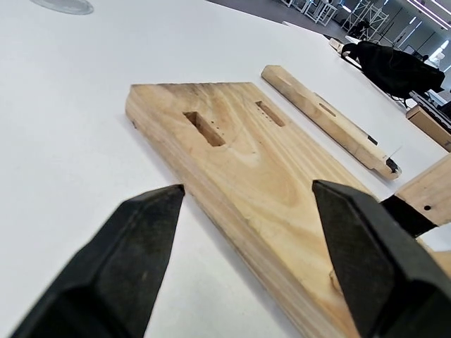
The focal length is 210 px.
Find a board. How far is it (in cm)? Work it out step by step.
Location: (348, 135)
Edges: (267, 65), (397, 176)
Size in pixels = √((397 - 267)² + (176 - 65)²) = 171 px
Real size ≈ 27.9 cm
Distance = focal length × real size / size in pixels = 210 × 27.9 / 171 = 34.3 cm
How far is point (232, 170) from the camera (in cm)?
15.5
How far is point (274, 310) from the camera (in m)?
0.133
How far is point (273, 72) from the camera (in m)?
0.363
